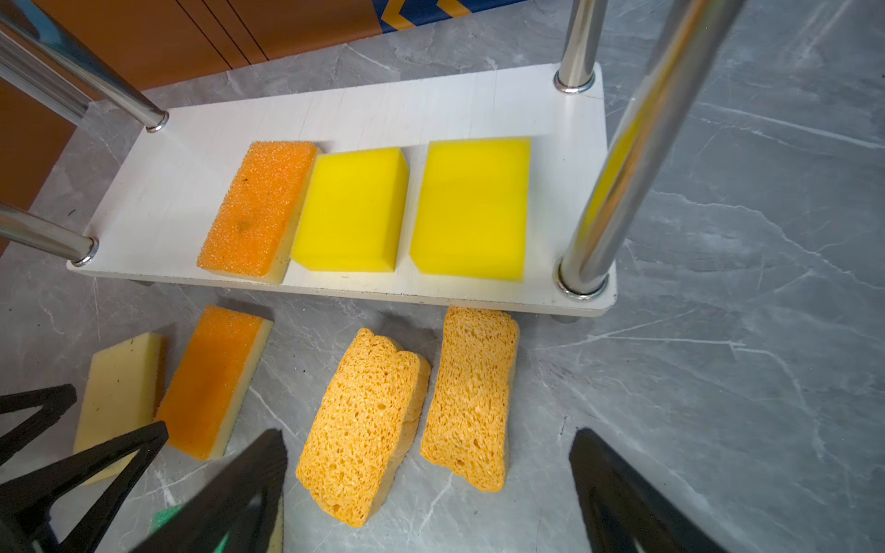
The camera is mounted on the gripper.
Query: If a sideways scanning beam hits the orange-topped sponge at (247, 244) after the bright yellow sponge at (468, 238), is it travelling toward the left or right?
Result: left
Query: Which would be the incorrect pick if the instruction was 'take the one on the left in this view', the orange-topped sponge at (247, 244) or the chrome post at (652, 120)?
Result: the chrome post
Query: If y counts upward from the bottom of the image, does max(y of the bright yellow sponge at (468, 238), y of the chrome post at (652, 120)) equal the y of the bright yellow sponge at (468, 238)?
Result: no
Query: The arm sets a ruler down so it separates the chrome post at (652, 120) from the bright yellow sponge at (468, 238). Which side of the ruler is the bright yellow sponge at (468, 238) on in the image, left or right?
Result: left
